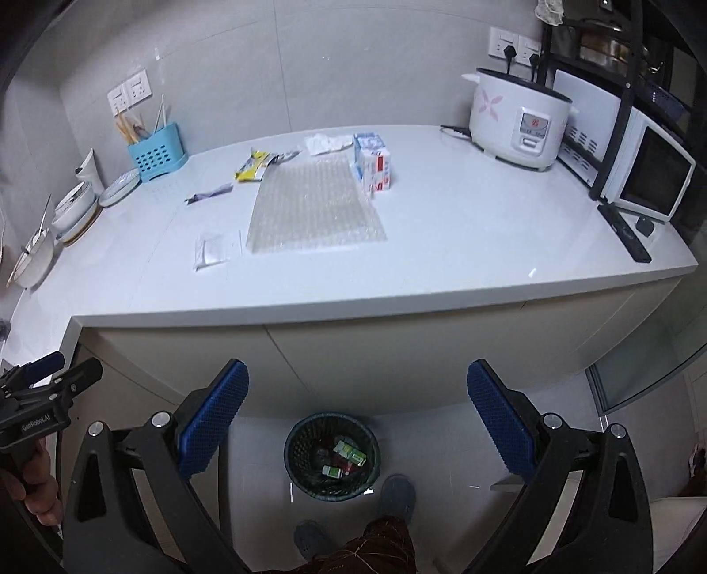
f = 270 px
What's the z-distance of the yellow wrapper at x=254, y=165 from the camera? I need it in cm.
I'd estimate 47.3 cm.

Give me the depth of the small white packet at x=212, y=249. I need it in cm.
About 35.7 cm.

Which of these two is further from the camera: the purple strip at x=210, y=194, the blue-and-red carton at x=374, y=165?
It's the purple strip.

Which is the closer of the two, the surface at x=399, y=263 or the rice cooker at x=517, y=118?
The surface at x=399, y=263 is nearer.

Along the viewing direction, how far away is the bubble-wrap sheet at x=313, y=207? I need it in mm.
About 398 mm from the camera.

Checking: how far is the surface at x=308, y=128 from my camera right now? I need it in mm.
Depth: 625 mm.

